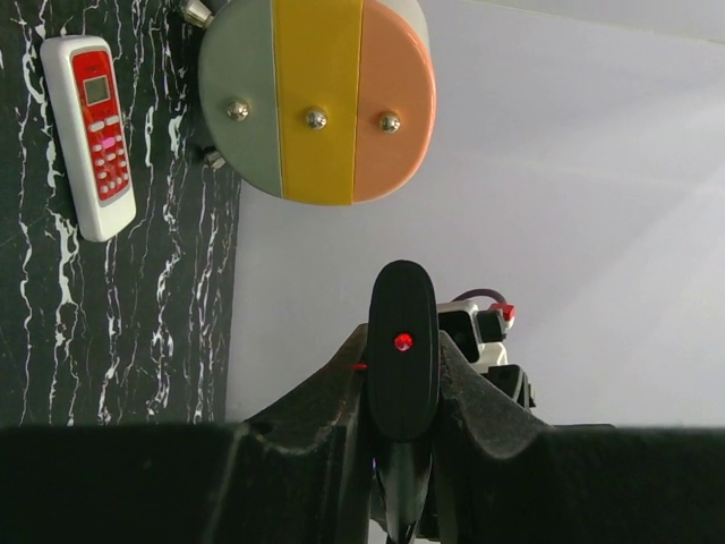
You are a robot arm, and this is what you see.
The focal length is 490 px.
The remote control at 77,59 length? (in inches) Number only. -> 5.2
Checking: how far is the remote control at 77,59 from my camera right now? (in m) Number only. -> 0.297
